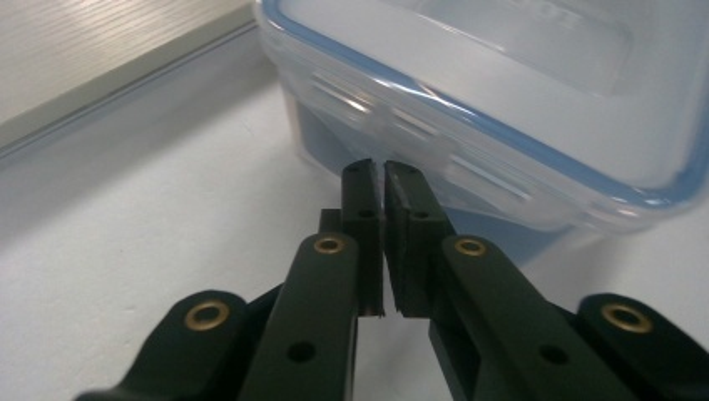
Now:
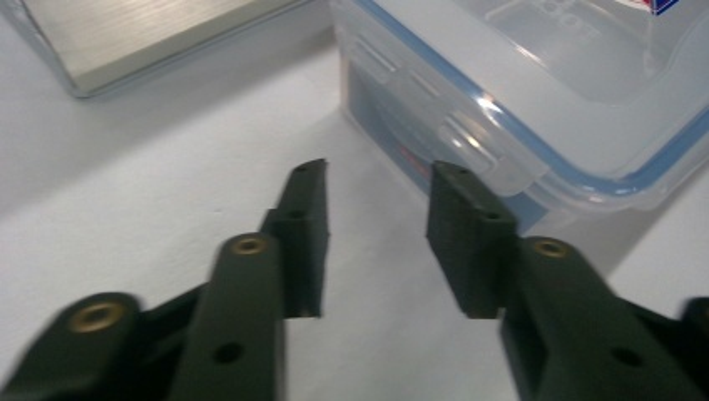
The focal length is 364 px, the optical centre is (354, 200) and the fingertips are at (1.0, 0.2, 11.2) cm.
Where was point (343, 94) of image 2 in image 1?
[296, 135]
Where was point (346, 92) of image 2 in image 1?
[300, 133]
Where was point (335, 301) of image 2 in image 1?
out of view
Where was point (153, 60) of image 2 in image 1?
[54, 118]
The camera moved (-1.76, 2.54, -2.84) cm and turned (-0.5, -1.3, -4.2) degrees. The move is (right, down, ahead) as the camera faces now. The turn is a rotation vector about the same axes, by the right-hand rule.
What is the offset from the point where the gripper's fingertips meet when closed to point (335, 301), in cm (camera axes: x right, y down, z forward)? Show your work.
Same point in image 1: out of view, so can't triangulate
Depth: about 13.7 cm
Right of the camera = (x - centre x) * depth / focal length = (335 - 354) * 13.7 / 364 = -0.7 cm
Down from the camera = (y - centre y) * depth / focal length = (301 - 200) * 13.7 / 364 = 3.8 cm
From the fingertips = (right, down, depth) - fingertips = (-0.7, 3.8, 13.7) - (1.0, 0.2, 11.2) = (-1.7, 3.6, 2.5) cm
Would closing now pinch that exact spot? no
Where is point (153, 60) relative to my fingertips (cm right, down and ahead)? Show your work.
Same point in image 1: (54, 118)
Lens distortion: small
Without the rotation = (54, 118) rotated by (0.5, 1.3, 4.2) degrees = (74, 95)
Shift in x = 74 - 153 = -79 px
Pixels from centre = 74 - 354 = -280 px
Depth = (focal length * move right - pixels from centre * move ahead) / shift = (364 * (-1.76) - (-280) * (-2.84)) / (-79) = (-640.64 - 795.2) / (-79) = -1435.84 / (-79) = 18.2 cm
Right of the camera: about -10.2 cm
Down from the camera: about -7.1 cm
From the fingertips = (right, down, depth) - fingertips = (-10.2, -7.1, 18.2) - (1.0, 0.2, 11.2) = (-11.2, -7.3, 7.0) cm
Would closing now pinch that exact spot? no
